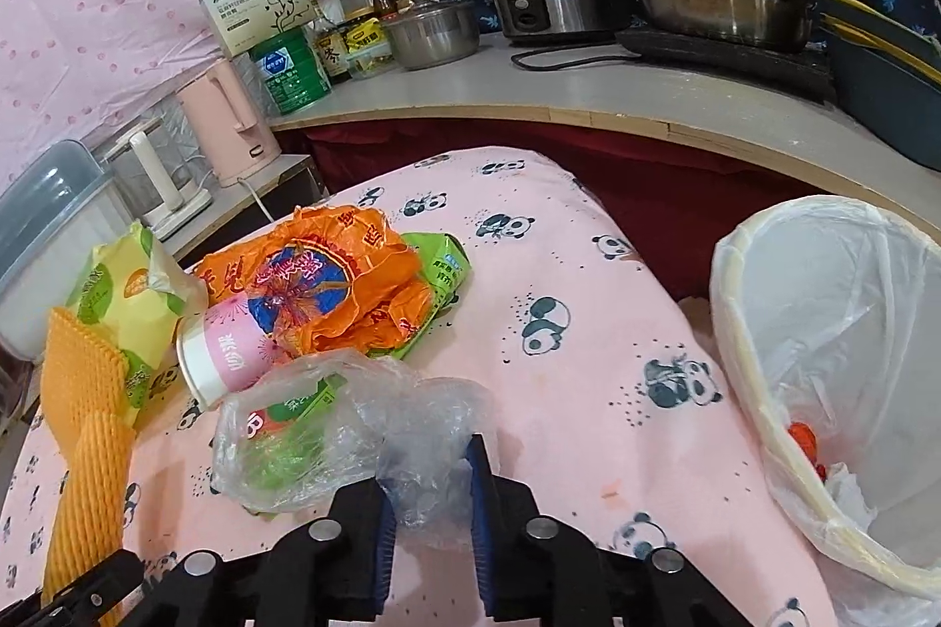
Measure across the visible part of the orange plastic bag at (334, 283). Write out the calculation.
True span ≈ 8.2 cm
Edge pixels: (259, 324), (407, 245)
Apparent span = √((407 − 259)² + (324 − 245)²) = 168 px
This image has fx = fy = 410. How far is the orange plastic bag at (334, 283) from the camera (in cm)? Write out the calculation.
Depth = focal length × true span ÷ apparent span = 410 × 8.2 ÷ 168 = 20.0 cm
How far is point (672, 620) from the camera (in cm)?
4.9
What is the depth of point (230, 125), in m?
0.625
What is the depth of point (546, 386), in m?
0.169
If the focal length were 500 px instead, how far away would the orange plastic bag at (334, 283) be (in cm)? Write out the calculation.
Depth = focal length × true span ÷ apparent span = 500 × 8.2 ÷ 168 = 24.4 cm
